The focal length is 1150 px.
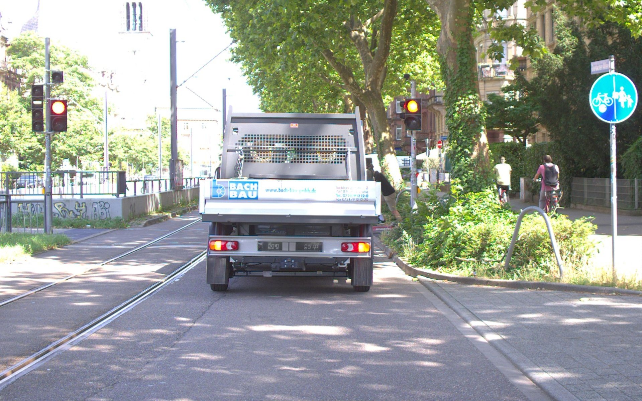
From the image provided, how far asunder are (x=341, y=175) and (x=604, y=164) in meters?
22.8

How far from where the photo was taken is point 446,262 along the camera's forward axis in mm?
16428

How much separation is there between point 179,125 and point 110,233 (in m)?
17.9

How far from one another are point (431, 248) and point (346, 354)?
24.9 ft

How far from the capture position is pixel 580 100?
35.8 metres

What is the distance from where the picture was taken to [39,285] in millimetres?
15347

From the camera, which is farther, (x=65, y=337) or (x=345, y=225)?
(x=345, y=225)

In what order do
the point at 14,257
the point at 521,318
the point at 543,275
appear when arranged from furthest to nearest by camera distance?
the point at 14,257 > the point at 543,275 > the point at 521,318

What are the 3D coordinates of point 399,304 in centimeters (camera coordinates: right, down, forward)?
(93, 124, 1330)

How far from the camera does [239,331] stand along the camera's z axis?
35.7 ft

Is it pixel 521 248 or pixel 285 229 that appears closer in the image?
pixel 285 229

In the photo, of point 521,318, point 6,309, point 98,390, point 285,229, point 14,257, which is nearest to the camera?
point 98,390

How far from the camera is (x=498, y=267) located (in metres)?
15.3

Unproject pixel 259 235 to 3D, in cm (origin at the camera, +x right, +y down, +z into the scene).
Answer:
(-73, 48, 1413)

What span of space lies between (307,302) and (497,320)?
2.67 meters

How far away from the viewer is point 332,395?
786 cm

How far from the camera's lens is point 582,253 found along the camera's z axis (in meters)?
14.6

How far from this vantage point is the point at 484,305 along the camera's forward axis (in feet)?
42.0

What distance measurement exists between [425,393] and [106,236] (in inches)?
756

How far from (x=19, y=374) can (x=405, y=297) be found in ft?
21.1

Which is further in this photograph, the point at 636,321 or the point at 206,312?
the point at 206,312

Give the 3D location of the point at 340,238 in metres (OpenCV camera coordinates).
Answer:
(0.27, 0.52, 14.35)

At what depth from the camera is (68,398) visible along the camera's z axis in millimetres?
7716
